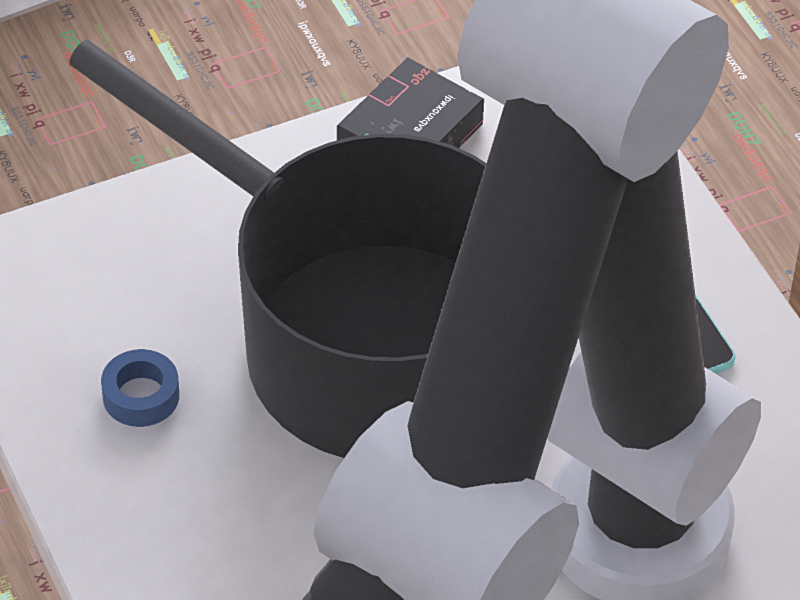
How far is the pot @ (329, 260) from me, looking through this camera?
=> 7 feet
The point at (504, 59) vs the point at (687, 450), which is nearer the lens?
=> the point at (504, 59)
how far apart the pot @ (329, 260) and the point at (504, 59)
=> 2 feet
